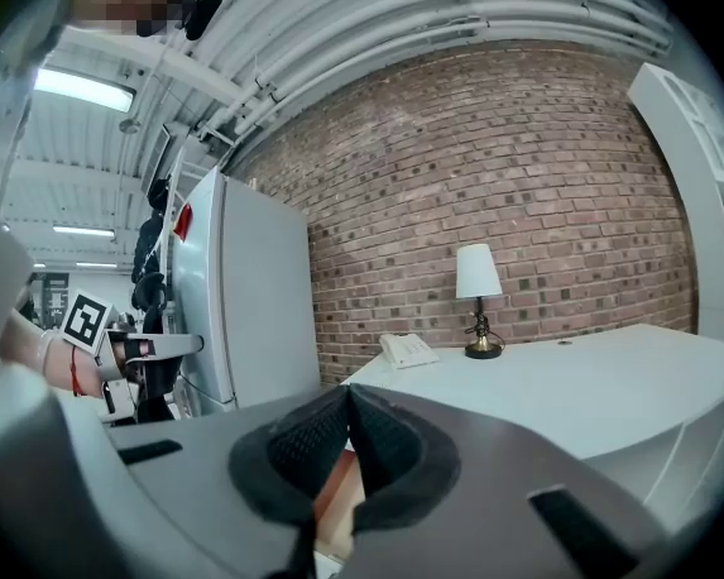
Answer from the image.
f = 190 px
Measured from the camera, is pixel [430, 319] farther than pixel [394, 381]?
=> yes
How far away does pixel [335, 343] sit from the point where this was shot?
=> 99.2 cm
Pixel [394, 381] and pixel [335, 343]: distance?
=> 54.4 cm
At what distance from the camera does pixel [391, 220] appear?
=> 86.4 cm
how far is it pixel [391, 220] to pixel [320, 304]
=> 57.4 cm
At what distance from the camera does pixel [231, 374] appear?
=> 51.6 cm
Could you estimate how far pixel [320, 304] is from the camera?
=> 103.8 cm
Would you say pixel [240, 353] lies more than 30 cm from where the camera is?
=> yes
